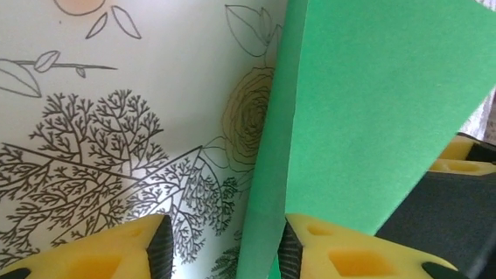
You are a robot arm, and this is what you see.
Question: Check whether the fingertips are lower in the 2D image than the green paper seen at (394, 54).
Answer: Yes.

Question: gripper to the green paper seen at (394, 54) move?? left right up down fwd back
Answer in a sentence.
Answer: The displacement from the fingertips to the green paper seen at (394, 54) in the end-effector frame is 5.7cm right, 3.7cm up and 4.0cm forward.

